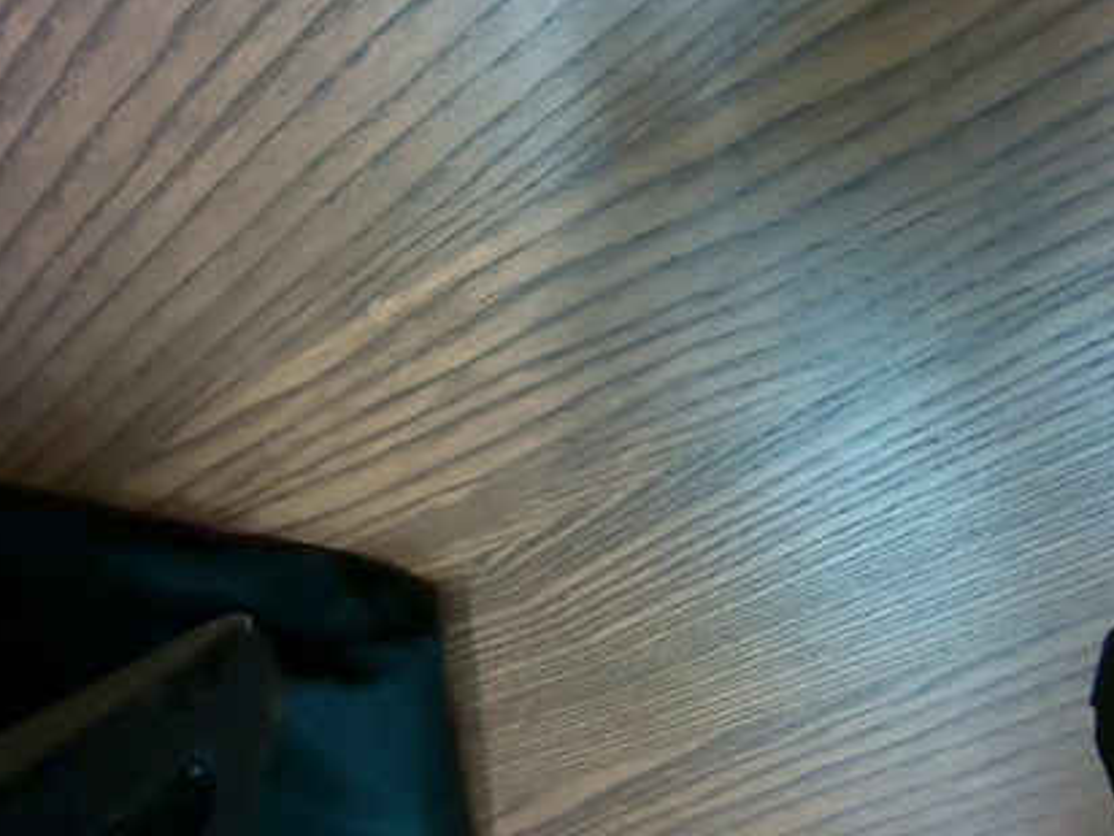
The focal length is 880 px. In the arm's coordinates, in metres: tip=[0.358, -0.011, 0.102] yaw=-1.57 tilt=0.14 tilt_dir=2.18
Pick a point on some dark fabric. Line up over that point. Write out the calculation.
Dark fabric: at (9, 588)
Where the gripper would land: (746, 262)
Error right in the image ≈ -0.221 m
Error up in the image ≈ -0.118 m
Image right, in the arm's axes = (cos(yaw), sin(yaw)) = (cos(-1.57), sin(-1.57)) = (0.001, -1.000)
Image up, in the arm's axes = (-sin(yaw), cos(yaw)) = (1.000, 0.001)
Move = error right × image right + error up × image up = -0.221 × (0.001, -1.000) + (-0.118) × (1.000, 0.001) = (-0.118, 0.221) m
New position = tip + move = (0.358, -0.011) + (-0.118, 0.221) = (0.240, 0.210) m
Length of the move = √((-0.118)² + 0.221²) = 0.251 m
Lined up before moving (within 0.02 m)? 0.251 ≥ 0.02, so no
